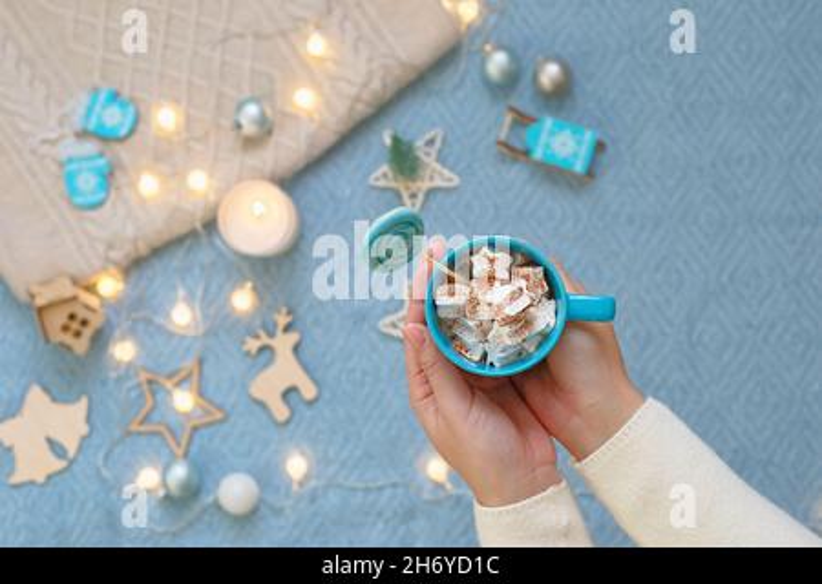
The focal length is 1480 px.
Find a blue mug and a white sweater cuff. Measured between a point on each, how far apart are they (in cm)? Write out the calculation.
Blue mug: at (559, 294), depth ≈ 95.1 cm
White sweater cuff: at (534, 522), depth ≈ 99.3 cm
Offset in the image plane ≈ 15.4 cm
Depth offset = 99.3 − 95.1 = 4.2 cm
Total distance = √(offset in the image plane² + depth offset²) = √(15.4² + 4.2²) = 16.0 cm
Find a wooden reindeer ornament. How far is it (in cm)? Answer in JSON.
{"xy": [280, 369], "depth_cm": 126.9}
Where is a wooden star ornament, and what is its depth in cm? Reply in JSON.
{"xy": [181, 406], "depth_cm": 127.4}
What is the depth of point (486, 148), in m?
1.276
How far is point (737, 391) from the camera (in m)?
1.254
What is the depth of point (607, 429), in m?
1.012
